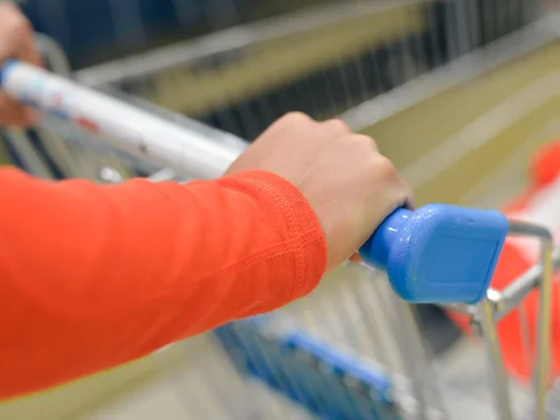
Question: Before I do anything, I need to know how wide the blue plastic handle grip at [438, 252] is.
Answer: I'd estimate 0.059 metres.

